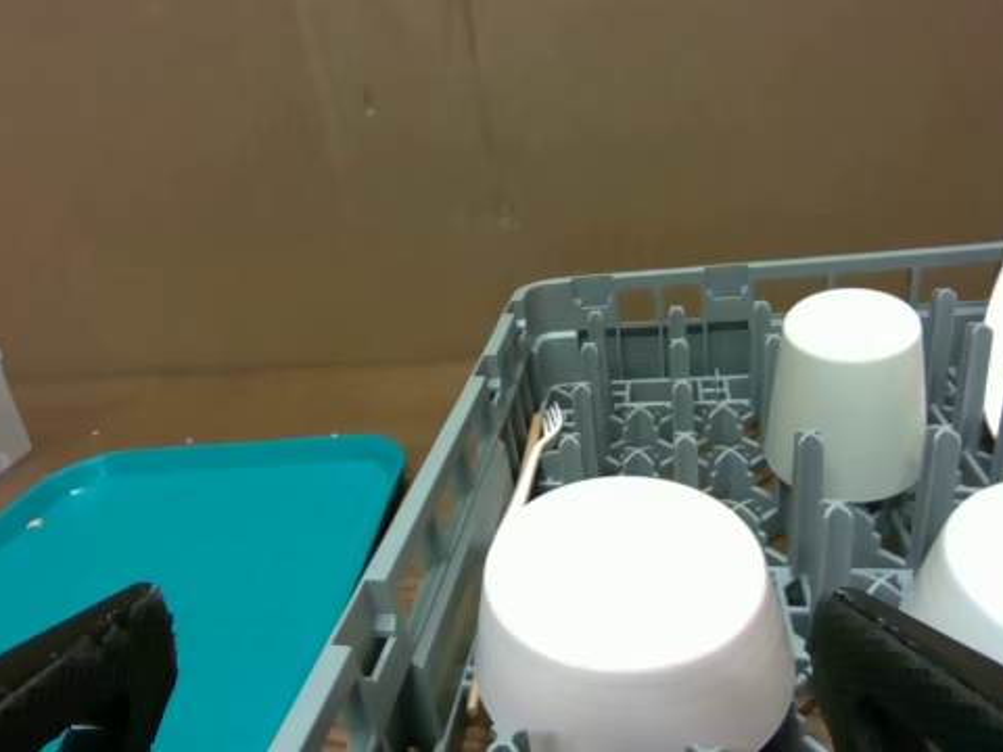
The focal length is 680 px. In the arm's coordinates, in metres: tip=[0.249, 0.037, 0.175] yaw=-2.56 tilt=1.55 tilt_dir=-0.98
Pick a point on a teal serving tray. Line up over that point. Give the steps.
Teal serving tray: at (239, 523)
Spot straight below the gripper: below the picture
Gap right in the picture ~ -0.207 m
Gap up in the picture ~ 0.302 m
Picture right, in the arm's axes = (cos(yaw), sin(yaw)) = (cos(-2.56), sin(-2.56)) = (-0.836, -0.549)
Picture up, in the arm's axes = (-sin(yaw), cos(yaw)) = (0.549, -0.836)
Move = gap right * picture right + gap up * picture up = -0.207 * (-0.836, -0.549) + 0.302 * (0.549, -0.836) = (0.339, -0.139) m
Goal = tip + move = (0.249, 0.037) + (0.339, -0.139) = (0.588, -0.102) m
Length of the move = sqrt(0.339**2 + (-0.139)**2) = 0.366 m
Lined up before moving (within 0.02 m)? 0.366 >= 0.02, so no
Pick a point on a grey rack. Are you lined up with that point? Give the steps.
Grey rack: at (657, 383)
Spot straight below the gripper: below the picture
Gap right in the picture ~ 0.095 m
Gap up in the picture ~ 0.381 m
Picture right, in the arm's axes = (cos(yaw), sin(yaw)) = (cos(-2.56), sin(-2.56)) = (-0.836, -0.549)
Picture up, in the arm's axes = (-sin(yaw), cos(yaw)) = (0.549, -0.836)
Move = gap right * picture right + gap up * picture up = 0.095 * (-0.836, -0.549) + 0.381 * (0.549, -0.836) = (0.130, -0.371) m
Goal = tip + move = (0.249, 0.037) + (0.130, -0.371) = (0.379, -0.334) m
Length of the move = sqrt(0.130**2 + (-0.371)**2) = 0.393 m
Lined up (within 0.02 m)? 0.393 >= 0.02, so no
